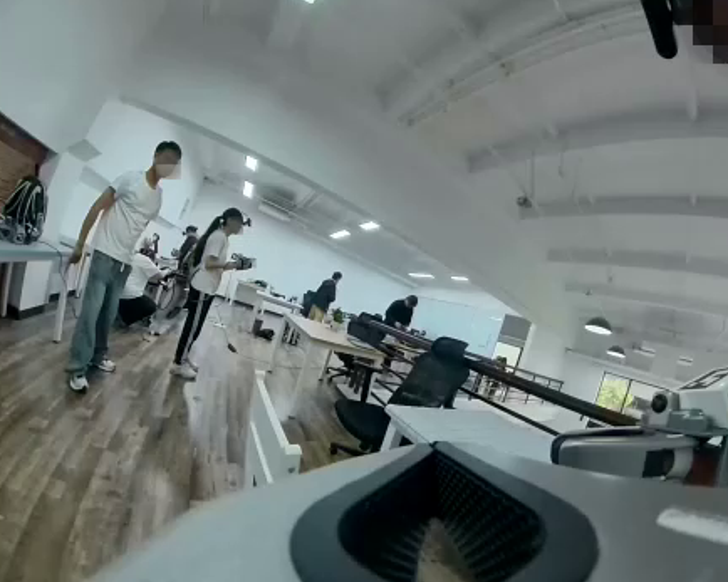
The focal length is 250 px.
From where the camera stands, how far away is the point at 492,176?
130.92 inches

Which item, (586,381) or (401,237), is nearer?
(401,237)

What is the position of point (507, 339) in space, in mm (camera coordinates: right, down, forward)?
(3024, 1007, 4725)

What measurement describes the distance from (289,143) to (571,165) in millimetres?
3318

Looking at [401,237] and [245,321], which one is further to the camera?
[245,321]

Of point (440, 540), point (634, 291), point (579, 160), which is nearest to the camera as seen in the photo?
point (440, 540)

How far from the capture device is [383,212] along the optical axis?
3.013 meters

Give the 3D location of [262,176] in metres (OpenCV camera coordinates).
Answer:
(-2.449, -2.686, 5.883)

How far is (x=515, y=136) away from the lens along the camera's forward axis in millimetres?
2524

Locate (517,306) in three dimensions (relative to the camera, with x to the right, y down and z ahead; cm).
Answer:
(297.6, 24.5, 434.4)

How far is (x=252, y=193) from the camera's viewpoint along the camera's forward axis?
5888 millimetres

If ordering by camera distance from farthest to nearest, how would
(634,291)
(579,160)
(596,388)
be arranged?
(596,388) → (634,291) → (579,160)

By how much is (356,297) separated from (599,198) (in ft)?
17.109

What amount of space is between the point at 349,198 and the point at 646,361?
713.8cm

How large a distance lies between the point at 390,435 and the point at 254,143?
2743mm

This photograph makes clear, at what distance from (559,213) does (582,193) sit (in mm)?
504

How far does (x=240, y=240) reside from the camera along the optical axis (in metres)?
6.078

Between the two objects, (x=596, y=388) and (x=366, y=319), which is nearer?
(x=366, y=319)

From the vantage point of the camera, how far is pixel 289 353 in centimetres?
430.3

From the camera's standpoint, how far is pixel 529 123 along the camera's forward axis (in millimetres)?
2235

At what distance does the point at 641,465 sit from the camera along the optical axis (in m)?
0.073

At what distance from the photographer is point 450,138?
10.061 ft

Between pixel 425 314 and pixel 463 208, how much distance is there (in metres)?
2.738
